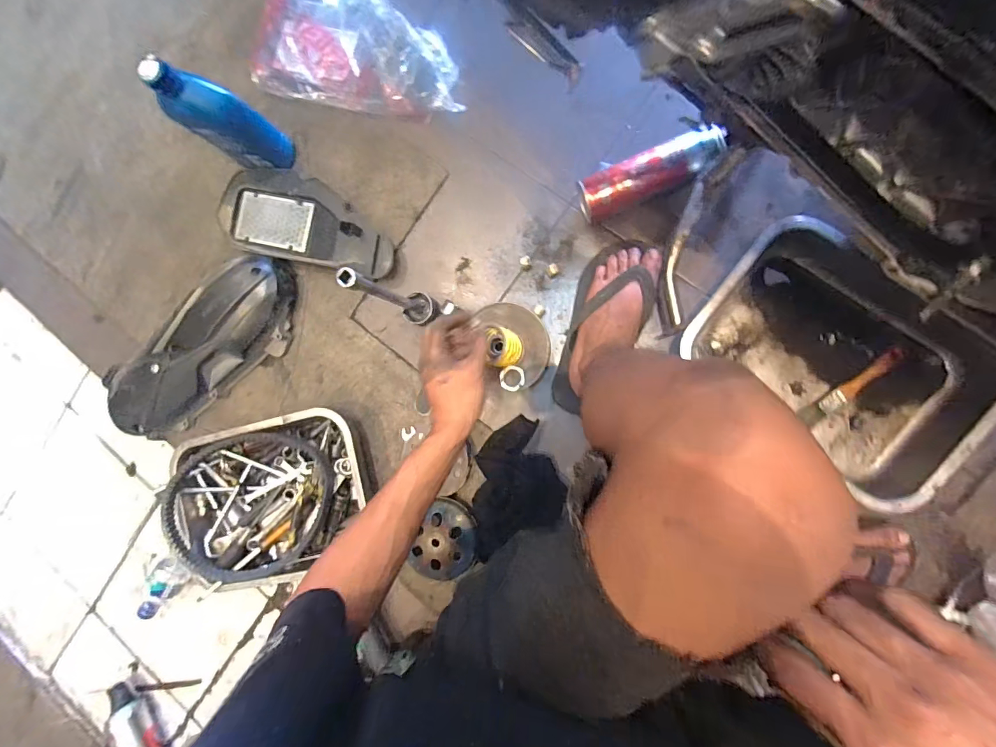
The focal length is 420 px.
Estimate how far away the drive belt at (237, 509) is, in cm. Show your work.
Edge pixels: (160, 509), (330, 509)
Physical size ≈ 28.9 cm
Size in the image = 330 - 160 = 170 px
Distance from the camera = focal length · physical size / size in the image = 420 · 28.9 / 170 = 71.4 cm
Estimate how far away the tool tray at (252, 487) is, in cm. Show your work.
Edge pixels: (159, 498), (369, 498)
Physical size ≈ 37.1 cm
Size in the image = 369 - 159 = 210 px
Distance from the camera = focal length · physical size / size in the image = 420 · 37.1 / 210 = 74.2 cm
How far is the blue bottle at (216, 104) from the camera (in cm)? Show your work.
Edge pixels: (138, 63), (294, 166)
Physical size ≈ 30.8 cm
Size in the image = √((294 - 138)² + (166 - 63)²) = 187 px
Distance from the camera = focal length · physical size / size in the image = 420 · 30.8 / 187 = 69.2 cm
